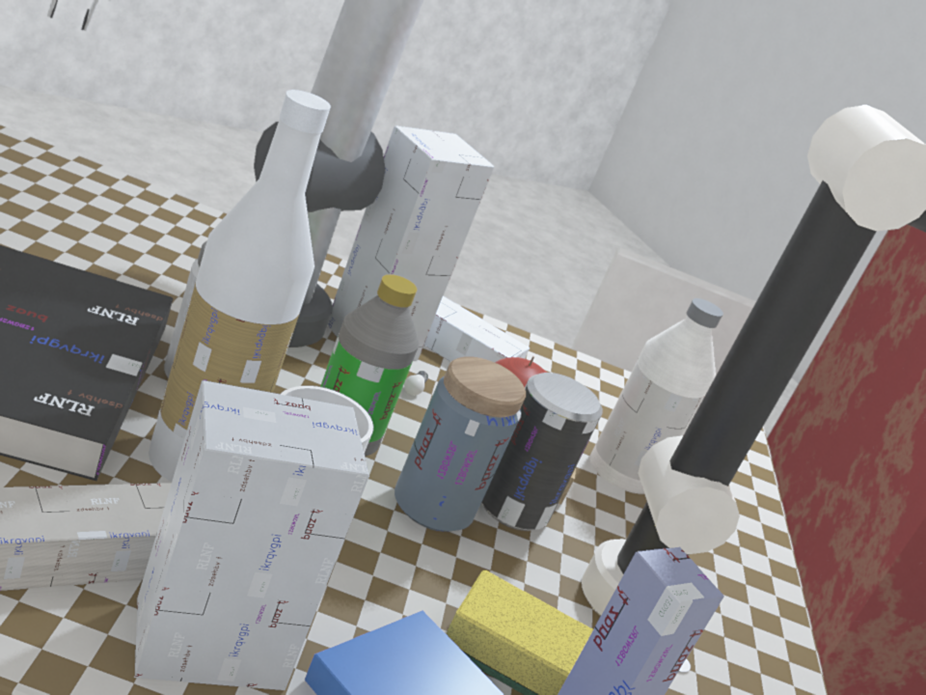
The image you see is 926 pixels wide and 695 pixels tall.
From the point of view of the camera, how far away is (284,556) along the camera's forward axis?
25.34 inches

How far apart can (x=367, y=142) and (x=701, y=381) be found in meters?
0.37

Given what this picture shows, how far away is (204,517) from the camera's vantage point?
617 mm

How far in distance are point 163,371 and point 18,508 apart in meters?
0.27

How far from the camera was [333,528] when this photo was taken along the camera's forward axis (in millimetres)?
640

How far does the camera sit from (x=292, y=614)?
669 mm

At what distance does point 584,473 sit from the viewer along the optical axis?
3.477 ft

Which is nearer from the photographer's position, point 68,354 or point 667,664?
point 667,664

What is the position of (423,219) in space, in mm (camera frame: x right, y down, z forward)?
(-36, -117, 1027)

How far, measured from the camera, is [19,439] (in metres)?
0.79

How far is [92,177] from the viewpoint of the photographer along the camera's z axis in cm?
122.9

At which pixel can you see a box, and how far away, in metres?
[247,537], 0.630 metres

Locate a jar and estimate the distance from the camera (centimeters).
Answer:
[459, 444], 85.6 centimeters

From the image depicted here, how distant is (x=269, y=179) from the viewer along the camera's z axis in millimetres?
749

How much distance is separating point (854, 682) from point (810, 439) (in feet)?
1.96

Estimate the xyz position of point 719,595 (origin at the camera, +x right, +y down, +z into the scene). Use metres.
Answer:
(0.151, 0.146, 0.664)

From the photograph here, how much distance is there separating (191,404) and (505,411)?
232 millimetres

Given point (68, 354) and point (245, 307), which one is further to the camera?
point (68, 354)

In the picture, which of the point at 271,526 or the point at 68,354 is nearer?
the point at 271,526
